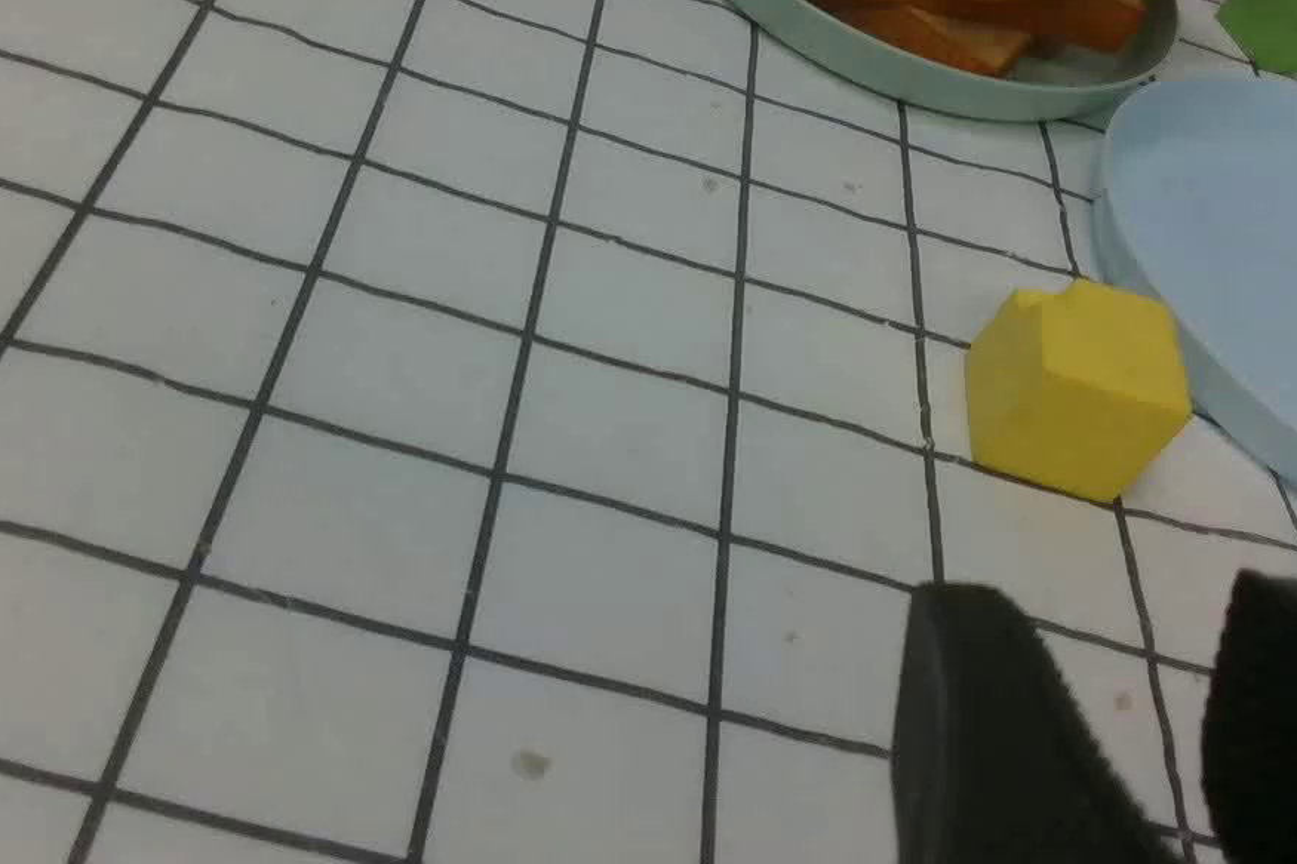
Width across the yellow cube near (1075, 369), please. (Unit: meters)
0.052 meters
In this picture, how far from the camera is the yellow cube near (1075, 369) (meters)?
0.284 meters
